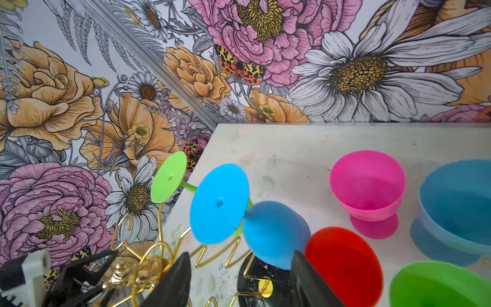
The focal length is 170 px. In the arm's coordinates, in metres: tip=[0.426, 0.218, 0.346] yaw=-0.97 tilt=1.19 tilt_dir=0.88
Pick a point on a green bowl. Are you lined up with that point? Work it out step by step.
Green bowl: pixel (433, 284)
Going straight down, the gripper lands at: (342, 286)
Error right in the picture ≈ 0.104 m
Error up in the picture ≈ -0.007 m
Picture right, in the arm's axes = (cos(yaw), sin(yaw)) = (cos(-0.97), sin(-0.97)) = (0.565, -0.825)
Picture up, in the arm's axes = (-sin(yaw), cos(yaw)) = (0.825, 0.565)
Move = error right · picture right + error up · picture up = 0.104 · (0.565, -0.825) + (-0.007) · (0.825, 0.565) = (0.053, -0.090) m
New position = tip + move = (0.426, 0.218) + (0.053, -0.090) = (0.479, 0.128) m
Distance to move = √(0.053² + (-0.090)²) = 0.104 m
Lined up (within 0.02 m)? 0.104 ≥ 0.02, so no
